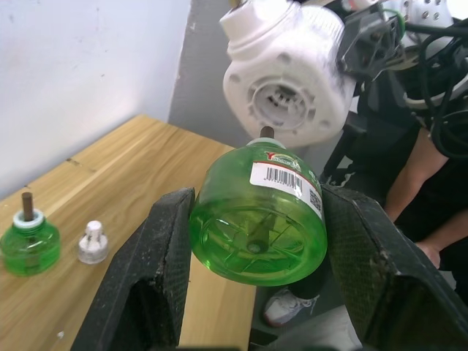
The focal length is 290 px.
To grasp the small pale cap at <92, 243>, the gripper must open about 25 mm.
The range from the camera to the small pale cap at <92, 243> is 269 mm.
